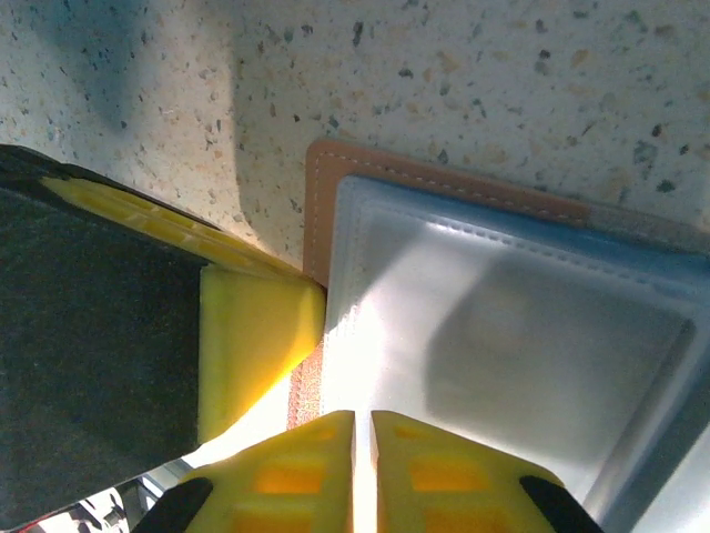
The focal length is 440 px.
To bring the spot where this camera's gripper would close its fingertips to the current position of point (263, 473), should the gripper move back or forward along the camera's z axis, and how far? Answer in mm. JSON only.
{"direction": "back", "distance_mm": 23}

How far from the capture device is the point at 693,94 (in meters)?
0.06

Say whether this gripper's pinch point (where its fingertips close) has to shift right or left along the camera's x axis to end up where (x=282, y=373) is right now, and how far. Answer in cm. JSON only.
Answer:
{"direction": "left", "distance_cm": 1.8}

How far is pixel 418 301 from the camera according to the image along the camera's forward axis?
85 mm

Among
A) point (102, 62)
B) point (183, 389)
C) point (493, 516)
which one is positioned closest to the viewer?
point (493, 516)

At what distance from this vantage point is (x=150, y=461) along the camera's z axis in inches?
3.10

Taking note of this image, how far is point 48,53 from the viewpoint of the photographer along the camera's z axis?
0.14 metres

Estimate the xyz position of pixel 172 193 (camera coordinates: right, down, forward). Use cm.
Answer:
(-5.6, -2.4, 13.2)

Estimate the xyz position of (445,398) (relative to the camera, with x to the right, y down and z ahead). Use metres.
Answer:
(0.018, 0.026, 0.089)

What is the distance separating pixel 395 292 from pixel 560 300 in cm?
3.1

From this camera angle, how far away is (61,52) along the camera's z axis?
0.14 meters

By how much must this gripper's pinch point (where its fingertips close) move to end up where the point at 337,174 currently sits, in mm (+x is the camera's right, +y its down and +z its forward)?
(-6, -56, 6)

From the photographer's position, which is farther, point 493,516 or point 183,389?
point 183,389

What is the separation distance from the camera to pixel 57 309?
2.63 inches

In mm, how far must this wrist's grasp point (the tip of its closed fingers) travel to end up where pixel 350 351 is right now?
18

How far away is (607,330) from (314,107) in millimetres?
72

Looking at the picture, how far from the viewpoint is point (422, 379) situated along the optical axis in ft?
0.30

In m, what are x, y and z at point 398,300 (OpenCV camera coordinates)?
(0.008, 0.006, 0.087)

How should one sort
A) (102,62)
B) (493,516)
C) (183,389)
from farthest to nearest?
(102,62), (183,389), (493,516)

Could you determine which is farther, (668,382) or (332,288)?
(332,288)

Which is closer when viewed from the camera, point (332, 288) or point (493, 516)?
point (493, 516)

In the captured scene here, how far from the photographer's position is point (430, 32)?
77 millimetres

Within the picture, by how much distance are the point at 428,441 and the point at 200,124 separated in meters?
0.10

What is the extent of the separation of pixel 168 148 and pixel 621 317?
4.75 inches

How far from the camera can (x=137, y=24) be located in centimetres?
11.4

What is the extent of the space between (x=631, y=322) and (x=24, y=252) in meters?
0.09
